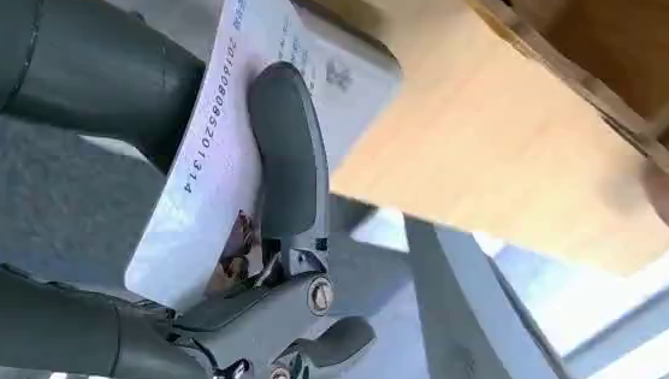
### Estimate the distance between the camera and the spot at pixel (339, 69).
20.5cm

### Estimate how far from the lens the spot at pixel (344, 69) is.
20.6cm

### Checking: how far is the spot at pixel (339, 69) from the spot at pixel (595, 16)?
8.6cm

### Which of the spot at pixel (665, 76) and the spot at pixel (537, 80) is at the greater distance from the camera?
The spot at pixel (537, 80)

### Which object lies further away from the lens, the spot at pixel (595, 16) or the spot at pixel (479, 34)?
The spot at pixel (479, 34)

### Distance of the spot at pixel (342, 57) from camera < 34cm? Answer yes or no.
Yes

